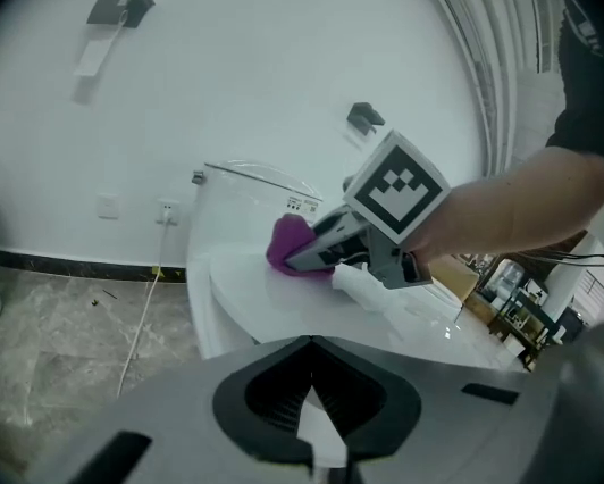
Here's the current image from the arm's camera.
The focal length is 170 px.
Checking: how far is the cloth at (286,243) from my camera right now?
The camera is 22.2 cm from the cloth at (286,243).
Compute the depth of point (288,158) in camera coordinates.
The depth is 73.8 cm.
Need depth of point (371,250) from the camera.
About 15.8 cm from the camera.
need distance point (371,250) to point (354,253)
Approximately 2.5 cm.
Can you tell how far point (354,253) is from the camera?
Roughly 17.9 cm from the viewpoint.
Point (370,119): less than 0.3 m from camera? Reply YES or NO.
NO
